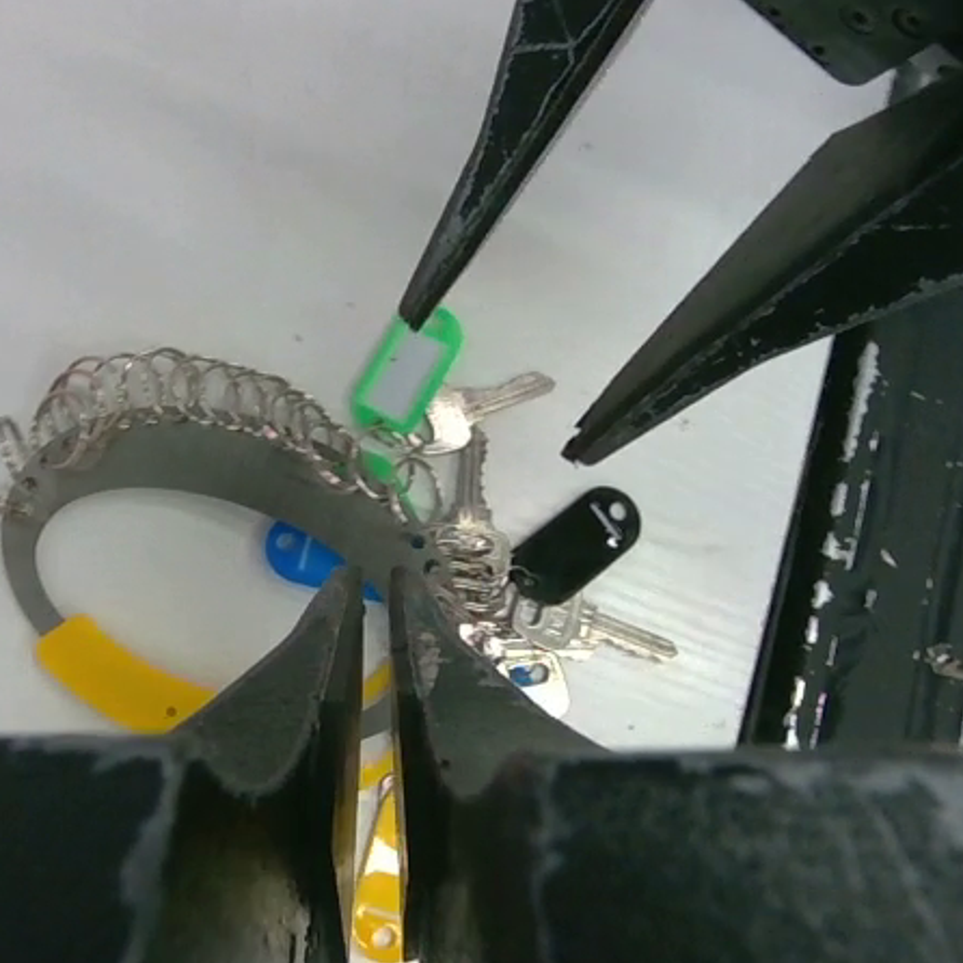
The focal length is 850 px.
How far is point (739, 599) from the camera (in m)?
0.268
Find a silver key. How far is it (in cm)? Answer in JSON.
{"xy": [456, 409], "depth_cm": 26.5}
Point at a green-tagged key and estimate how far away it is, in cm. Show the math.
Location: (409, 365)
Opposite edges: (376, 352), (438, 387)
Apparent size = sqrt((438 - 376)^2 + (387 - 352)^2) = 71 px
Physical size ≈ 2.2 cm
Depth = focal length * physical size / apparent size = 850 * 2.2 / 71 = 26.3 cm
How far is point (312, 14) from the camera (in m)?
0.292
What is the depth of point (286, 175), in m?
0.275
